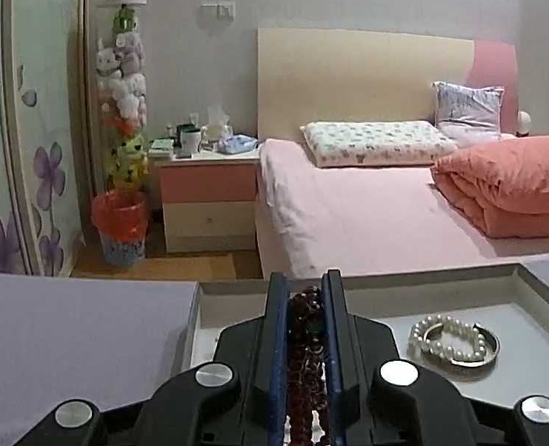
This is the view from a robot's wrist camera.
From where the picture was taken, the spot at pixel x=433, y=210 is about 4.9 feet away.
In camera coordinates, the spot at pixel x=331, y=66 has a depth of 7.1 feet.
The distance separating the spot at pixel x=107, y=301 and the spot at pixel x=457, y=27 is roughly 7.9 feet.
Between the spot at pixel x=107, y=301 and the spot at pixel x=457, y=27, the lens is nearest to the spot at pixel x=107, y=301.
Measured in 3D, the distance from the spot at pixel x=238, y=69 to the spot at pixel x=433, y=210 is 4.1 feet.
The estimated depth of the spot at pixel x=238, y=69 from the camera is 7.2 feet.
